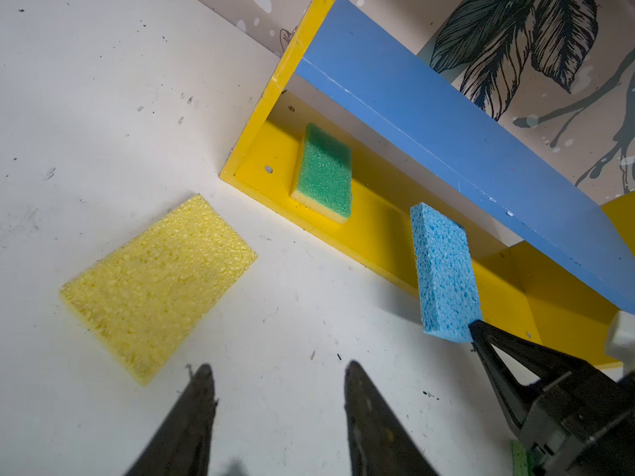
From the camera's point of view, does the green sponge at (322,171) need to move closer or farther to get to the yellow sponge at (143,296)?
Closer
Relative position in the image: is the green sponge at (322,171) right or left of the blue sponge at (443,258)?
Left
i want the yellow sponge at (143,296) where the blue sponge at (443,258) is. how far left/right, up/down and forward/back in camera terms? [millimetres] A rough figure will do.
Right: 256 millimetres, up: 8 millimetres, forward: 97 millimetres
Based on the photo, is the yellow sponge at (143,296) too wide to grip with fingers that open to 200 millimetres? Yes or no?
No
Within the camera frame, is the blue sponge at (443,258) situated up or down from the green sponge at (322,171)?
Down
